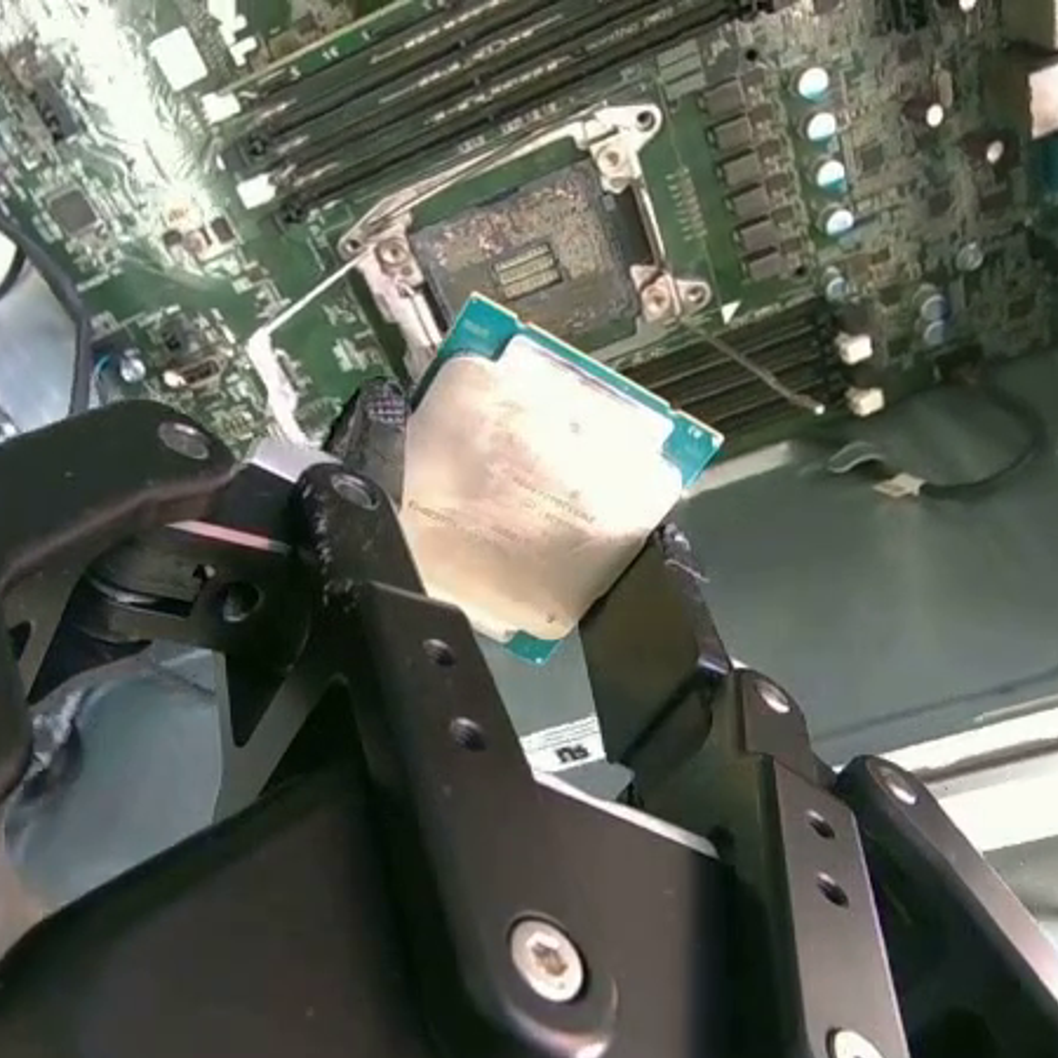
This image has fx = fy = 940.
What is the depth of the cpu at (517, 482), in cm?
15.0
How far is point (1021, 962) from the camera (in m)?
0.089
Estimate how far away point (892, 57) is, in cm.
25.6
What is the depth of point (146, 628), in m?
0.100
